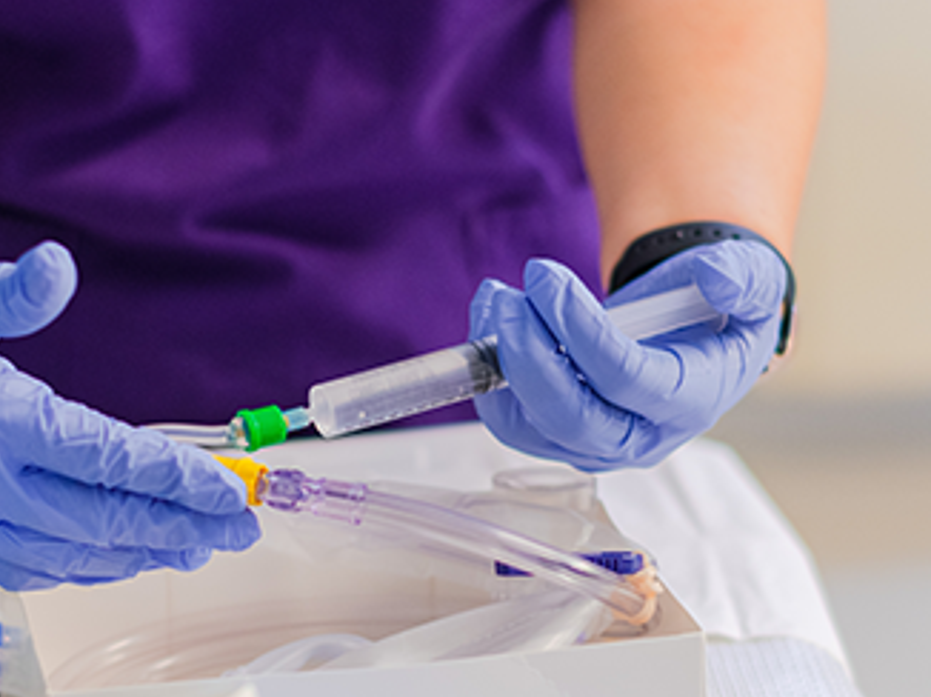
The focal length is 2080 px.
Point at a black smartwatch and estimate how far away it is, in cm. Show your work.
Position in the image: (692, 238)
Endpoints: (635, 241), (792, 287)
Size in the image = sqrt((792 - 635)**2 + (287 - 241)**2) = 164 px
Actual size ~ 6.6 cm
Distance = focal length * actual size / size in the image = 2080 * 6.6 / 164 = 83.7 cm
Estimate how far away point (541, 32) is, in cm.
97.9
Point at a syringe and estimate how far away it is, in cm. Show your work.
Position in the image: (418, 381)
Endpoints: (155, 427), (709, 307)
Size in the image = sqrt((709 - 155)**2 + (427 - 307)**2) = 567 px
Actual size ~ 19.5 cm
Distance = focal length * actual size / size in the image = 2080 * 19.5 / 567 = 71.5 cm
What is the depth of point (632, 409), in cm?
73.8
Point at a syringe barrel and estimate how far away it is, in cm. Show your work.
Position in the image: (404, 387)
Endpoints: (309, 415), (498, 361)
Size in the image = sqrt((498 - 309)**2 + (415 - 361)**2) = 197 px
Actual size ~ 6.7 cm
Distance = focal length * actual size / size in the image = 2080 * 6.7 / 197 = 70.7 cm
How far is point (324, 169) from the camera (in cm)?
93.1
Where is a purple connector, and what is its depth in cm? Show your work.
Position in the image: (595, 561)
Endpoints: (495, 569), (643, 558)
Size in the image = sqrt((643 - 495)**2 + (569 - 558)**2) = 148 px
Actual size ~ 5.0 cm
Distance = focal length * actual size / size in the image = 2080 * 5.0 / 148 = 70.3 cm
